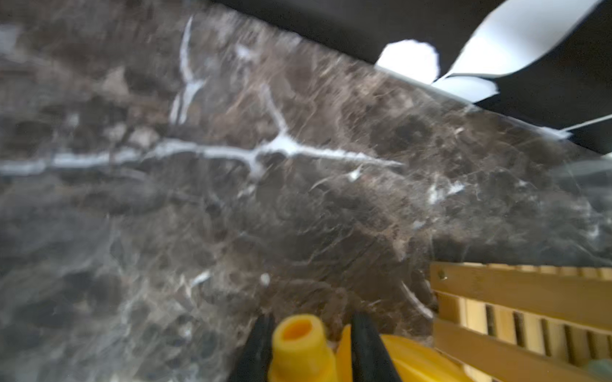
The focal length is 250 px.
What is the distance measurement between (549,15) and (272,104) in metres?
0.204

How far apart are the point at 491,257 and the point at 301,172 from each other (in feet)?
0.611

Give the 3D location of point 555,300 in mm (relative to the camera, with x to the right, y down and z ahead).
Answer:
(122, 50, 118)

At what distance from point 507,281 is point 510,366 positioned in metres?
0.041

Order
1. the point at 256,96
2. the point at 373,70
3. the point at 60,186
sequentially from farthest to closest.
the point at 373,70 → the point at 256,96 → the point at 60,186

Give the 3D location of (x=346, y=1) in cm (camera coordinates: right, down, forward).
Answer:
(2.9, -12.6, 17.0)

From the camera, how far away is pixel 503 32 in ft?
0.591

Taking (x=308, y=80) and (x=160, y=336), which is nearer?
(x=160, y=336)

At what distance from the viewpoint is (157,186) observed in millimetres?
143

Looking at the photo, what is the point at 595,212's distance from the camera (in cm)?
27.7

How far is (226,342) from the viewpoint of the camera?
0.463ft

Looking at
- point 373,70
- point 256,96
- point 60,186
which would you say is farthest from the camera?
point 373,70

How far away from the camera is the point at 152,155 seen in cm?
14.4

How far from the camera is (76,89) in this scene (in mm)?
138

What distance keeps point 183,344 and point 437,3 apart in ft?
0.835

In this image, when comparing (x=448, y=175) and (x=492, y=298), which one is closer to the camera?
(x=492, y=298)

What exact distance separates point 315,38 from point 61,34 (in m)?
0.162

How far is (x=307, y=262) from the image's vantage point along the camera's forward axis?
6.40 inches

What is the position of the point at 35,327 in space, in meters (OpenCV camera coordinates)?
(-0.125, 0.059, 0.119)

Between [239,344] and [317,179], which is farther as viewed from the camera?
[317,179]

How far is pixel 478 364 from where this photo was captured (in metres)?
0.149

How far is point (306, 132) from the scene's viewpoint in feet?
0.582

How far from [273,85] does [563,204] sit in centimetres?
32.9
